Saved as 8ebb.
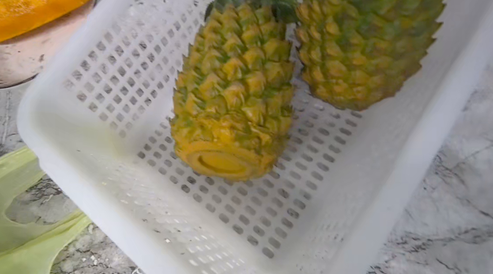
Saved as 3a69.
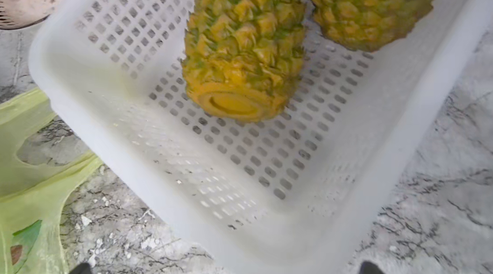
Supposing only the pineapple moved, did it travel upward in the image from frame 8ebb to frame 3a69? yes
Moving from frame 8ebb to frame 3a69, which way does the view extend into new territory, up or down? down
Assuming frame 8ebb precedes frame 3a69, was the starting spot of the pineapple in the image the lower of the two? yes
